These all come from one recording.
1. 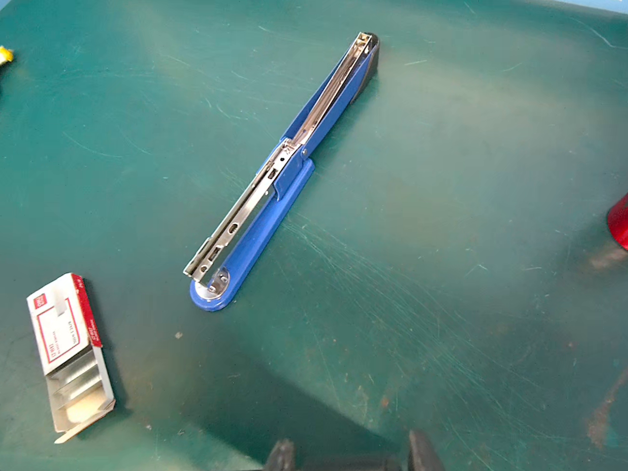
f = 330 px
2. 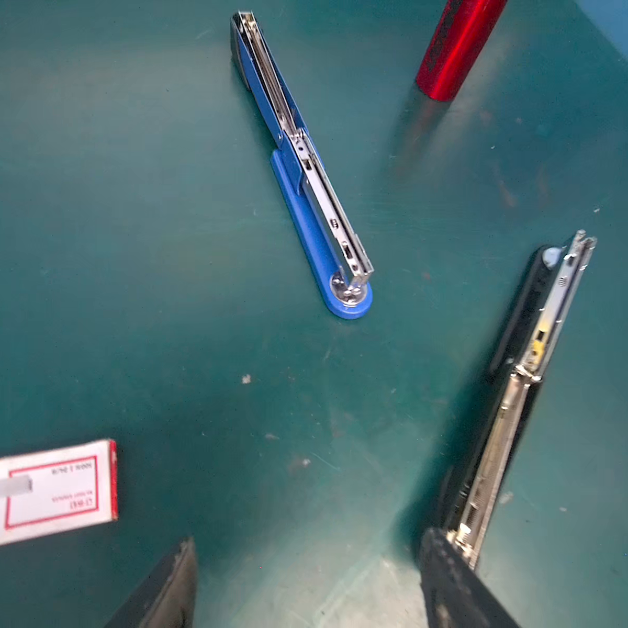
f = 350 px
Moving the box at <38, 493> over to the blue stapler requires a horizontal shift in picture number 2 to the right.
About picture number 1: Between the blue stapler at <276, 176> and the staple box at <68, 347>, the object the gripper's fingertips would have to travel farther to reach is the staple box.
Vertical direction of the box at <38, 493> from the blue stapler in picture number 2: down
